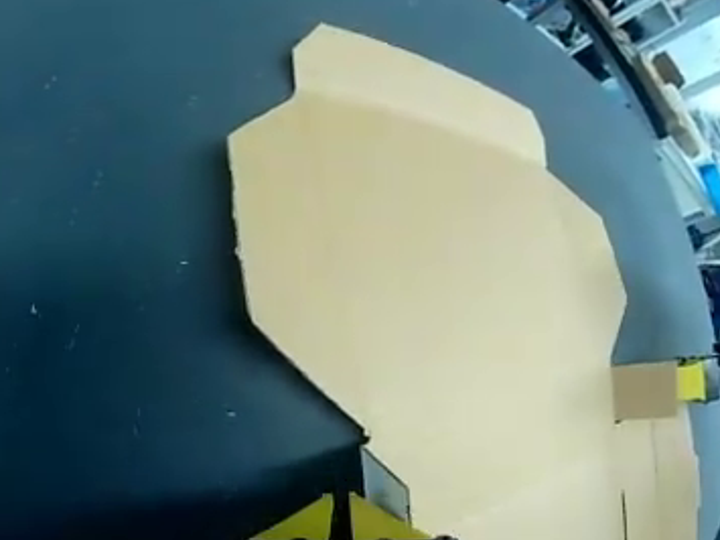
Input: Need depth of the flat box seen at [447, 293] from the camera. Use centimeters. Number only.
Output: 17.5
Input: Say which is more distant from the camera: pixel [412, 532] or pixel [211, 11].
Output: pixel [211, 11]
Input: Can you tell me which is farther away, pixel [692, 407] or pixel [114, 474]?
Output: pixel [692, 407]
